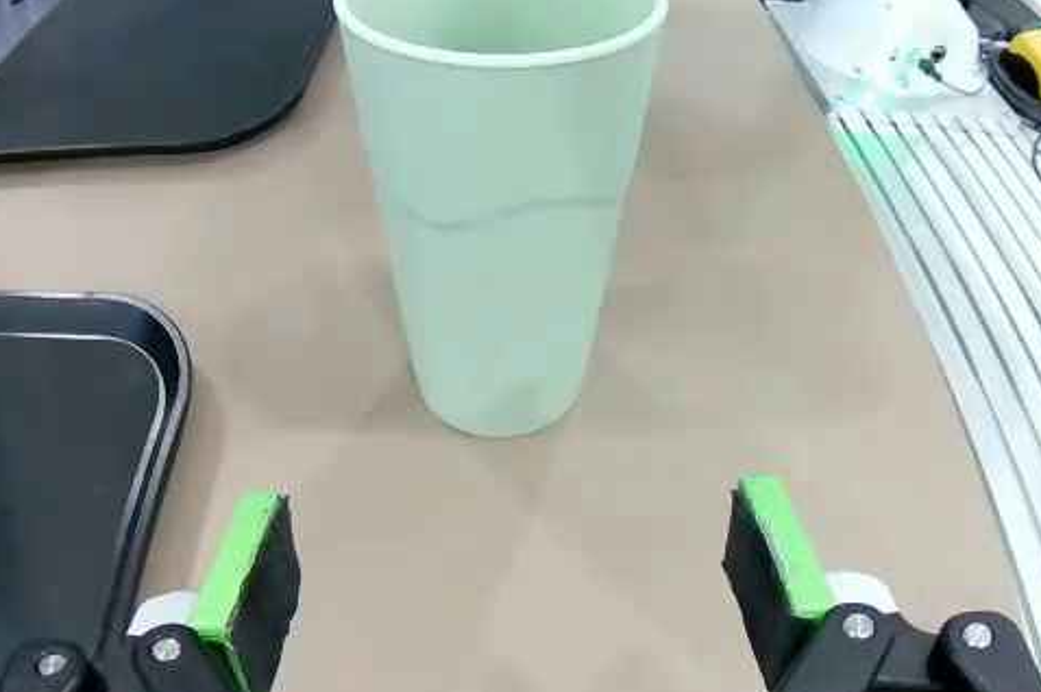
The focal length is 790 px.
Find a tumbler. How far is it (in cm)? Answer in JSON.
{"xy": [497, 175], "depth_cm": 19.6}
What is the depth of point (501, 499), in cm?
26.8
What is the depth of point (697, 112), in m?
0.450
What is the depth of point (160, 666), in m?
0.085
